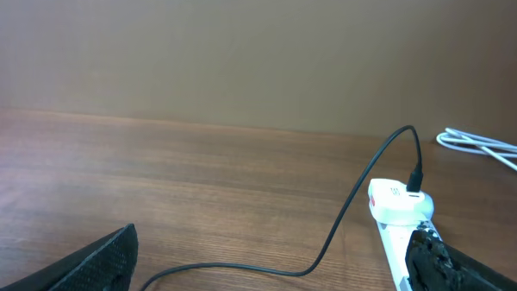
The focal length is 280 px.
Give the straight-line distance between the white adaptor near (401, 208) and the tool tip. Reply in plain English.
approx 27.7 cm

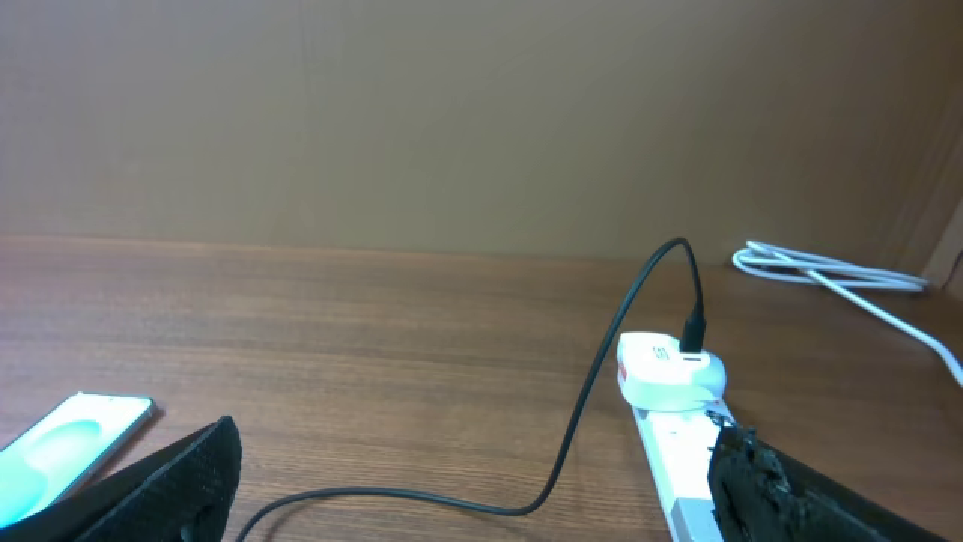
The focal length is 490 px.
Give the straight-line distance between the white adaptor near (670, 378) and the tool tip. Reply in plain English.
approx 27.2 cm

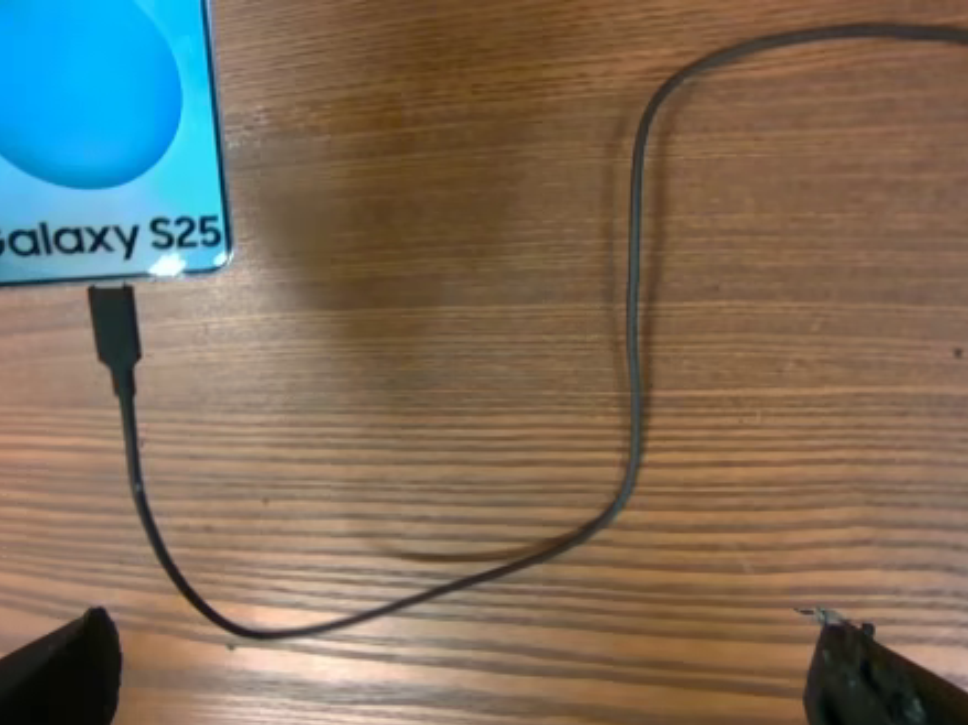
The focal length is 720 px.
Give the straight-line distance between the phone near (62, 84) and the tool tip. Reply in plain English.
approx 16.8 cm

